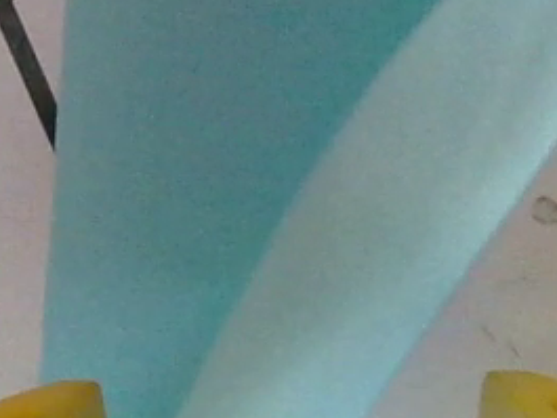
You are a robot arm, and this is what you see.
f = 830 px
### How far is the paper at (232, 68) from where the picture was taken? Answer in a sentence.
Relative to the camera, the paper at (232, 68) sits at a depth of 114 millimeters.

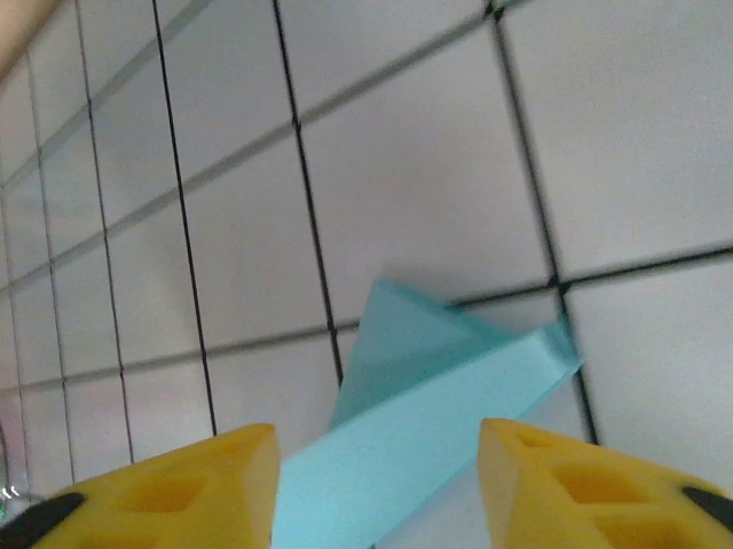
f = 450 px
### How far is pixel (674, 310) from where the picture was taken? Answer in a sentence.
Relative to the camera, pixel (674, 310) sits at a depth of 131 millimeters.

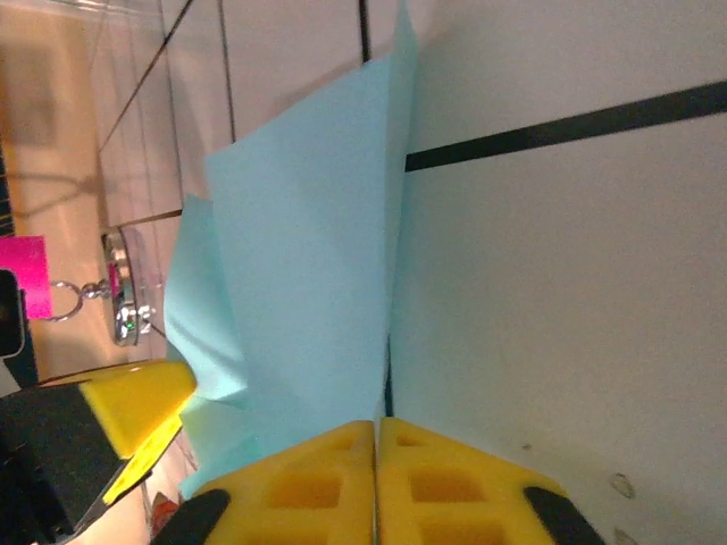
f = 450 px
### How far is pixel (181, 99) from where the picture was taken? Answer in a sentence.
Relative to the camera, pixel (181, 99) sits at a depth of 253 millimeters.

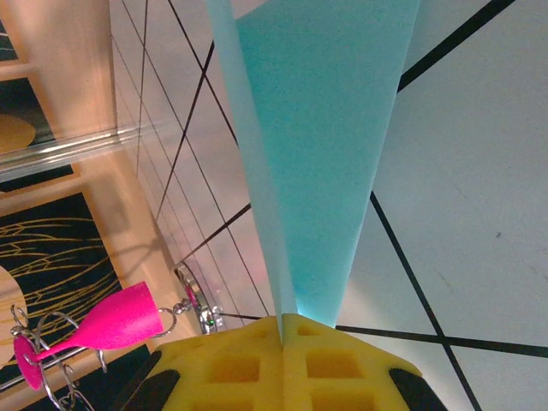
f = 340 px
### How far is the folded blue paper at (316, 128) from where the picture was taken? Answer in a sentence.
Relative to the camera, the folded blue paper at (316, 128) sits at a depth of 145 millimeters.

